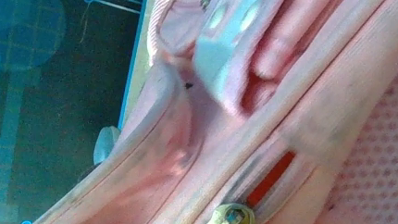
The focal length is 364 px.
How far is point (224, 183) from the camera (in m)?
0.10
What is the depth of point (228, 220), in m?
0.09
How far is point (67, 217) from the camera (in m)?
0.12
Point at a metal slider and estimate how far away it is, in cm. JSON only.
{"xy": [230, 222], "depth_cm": 8.8}
